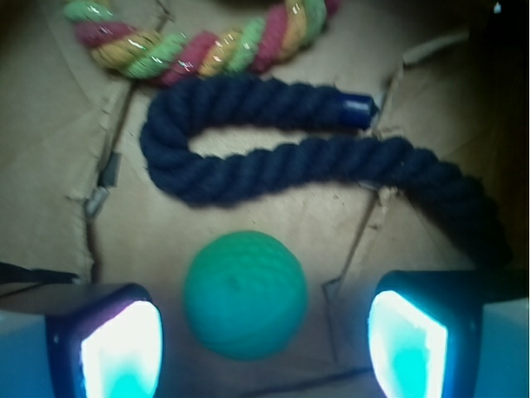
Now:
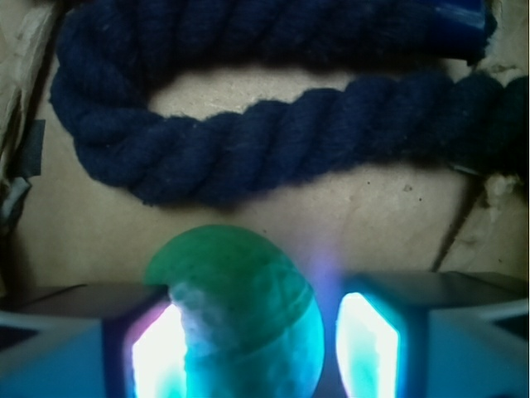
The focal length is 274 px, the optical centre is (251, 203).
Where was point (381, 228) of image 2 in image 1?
[321, 220]
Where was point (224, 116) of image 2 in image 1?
[236, 157]
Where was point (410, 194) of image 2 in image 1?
[337, 200]
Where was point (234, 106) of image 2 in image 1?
[237, 149]
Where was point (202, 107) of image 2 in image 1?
[219, 149]
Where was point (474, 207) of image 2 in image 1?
[374, 207]
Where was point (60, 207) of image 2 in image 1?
[129, 206]
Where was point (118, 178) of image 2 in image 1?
[178, 188]
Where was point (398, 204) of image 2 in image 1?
[330, 206]
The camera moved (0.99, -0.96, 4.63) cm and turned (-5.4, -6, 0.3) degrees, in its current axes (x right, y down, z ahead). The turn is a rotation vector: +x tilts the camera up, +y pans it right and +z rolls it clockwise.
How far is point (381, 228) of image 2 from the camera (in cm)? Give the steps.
Same point in image 1: (321, 220)
Lens distortion: small
Without the rotation = (321, 220) rotated by (5.4, 6, -0.3) degrees = (352, 194)
Shift in y = 194 − 228 = -34 px
Pixels from centre = 194 − 203 = -9 px
Depth = (focal length × move down − pixels from centre × move ahead) ÷ shift = (274 × (-0.96) − (-9) × 4.63) ÷ (-34) = (-263.04 − (-41.67)) ÷ (-34) = -221.37 ÷ (-34) = 6.5 cm
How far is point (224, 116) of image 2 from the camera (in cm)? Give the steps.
Same point in image 1: (236, 157)
Lens distortion: small
Without the rotation = (236, 157) rotated by (5.4, 6, -0.3) degrees = (264, 130)
Shift in x = 264 − 224 = 40 px
Pixels from centre = 264 − 251 = 13 px
Depth = (focal length × move right − pixels from centre × move ahead) ÷ shift = (274 × 0.99 − 13 × 4.63) ÷ 40 = (271.26 − 60.19) ÷ 40 = 211.07 ÷ 40 = 5.3 cm
